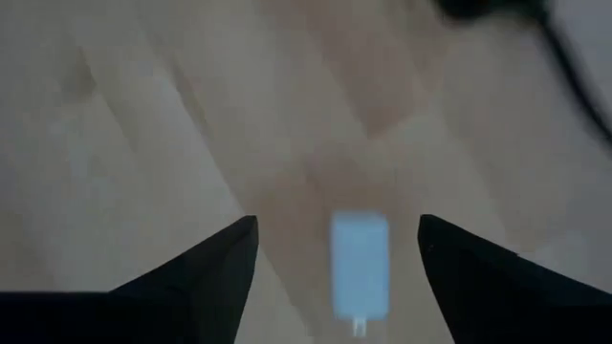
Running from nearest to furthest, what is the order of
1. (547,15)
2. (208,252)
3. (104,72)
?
(208,252) → (547,15) → (104,72)

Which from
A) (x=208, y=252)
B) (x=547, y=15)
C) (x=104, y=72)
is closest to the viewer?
(x=208, y=252)

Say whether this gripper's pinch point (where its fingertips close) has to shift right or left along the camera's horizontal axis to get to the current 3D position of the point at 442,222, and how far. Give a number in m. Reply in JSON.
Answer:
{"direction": "right", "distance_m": 0.031}

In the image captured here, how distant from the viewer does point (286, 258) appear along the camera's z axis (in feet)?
0.612

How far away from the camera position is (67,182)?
0.639ft

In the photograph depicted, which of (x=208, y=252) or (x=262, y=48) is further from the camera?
(x=262, y=48)

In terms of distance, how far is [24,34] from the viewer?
0.193m

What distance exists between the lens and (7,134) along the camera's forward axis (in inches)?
7.74

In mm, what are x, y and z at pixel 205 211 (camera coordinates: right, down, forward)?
(-63, 23, 189)

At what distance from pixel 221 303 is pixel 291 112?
0.427 ft

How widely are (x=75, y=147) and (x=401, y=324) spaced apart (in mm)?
229

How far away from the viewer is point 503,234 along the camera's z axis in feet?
0.578

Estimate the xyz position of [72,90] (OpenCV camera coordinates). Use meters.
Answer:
(-0.149, -0.053, 0.192)

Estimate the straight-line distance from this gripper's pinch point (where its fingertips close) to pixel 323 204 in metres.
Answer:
0.074

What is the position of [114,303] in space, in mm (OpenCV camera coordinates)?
(-24, 16, 38)

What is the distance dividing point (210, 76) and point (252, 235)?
127mm

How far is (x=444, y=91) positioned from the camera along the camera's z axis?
17.6cm

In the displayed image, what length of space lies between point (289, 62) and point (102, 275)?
178mm

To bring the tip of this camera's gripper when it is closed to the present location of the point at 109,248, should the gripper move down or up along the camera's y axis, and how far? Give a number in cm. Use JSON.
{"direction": "down", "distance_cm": 2.9}

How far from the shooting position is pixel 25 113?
0.640 feet

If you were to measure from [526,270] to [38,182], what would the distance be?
25.6cm

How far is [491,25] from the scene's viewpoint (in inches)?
6.79

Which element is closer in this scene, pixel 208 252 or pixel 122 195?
pixel 208 252

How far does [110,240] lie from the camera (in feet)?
0.637

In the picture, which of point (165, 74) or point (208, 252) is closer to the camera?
point (208, 252)

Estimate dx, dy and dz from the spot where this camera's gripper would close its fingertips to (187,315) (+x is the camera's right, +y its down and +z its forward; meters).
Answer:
(-0.033, 0.007, -0.053)

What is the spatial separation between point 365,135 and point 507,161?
82 mm
